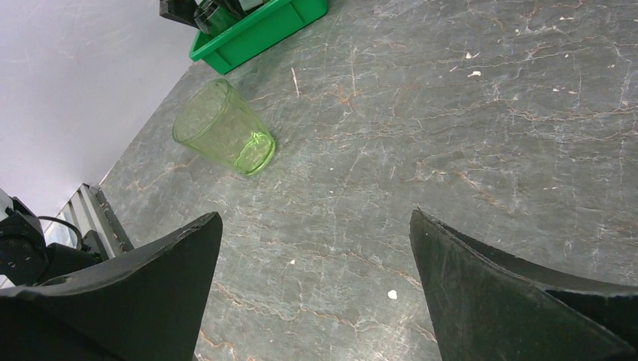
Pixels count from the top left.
Would lifting the green cup straight up in the picture leave it on the left side of the image? -> Yes
Panning which way, right or left, would be sensible if you want the green cup centred in the shot? -> Left
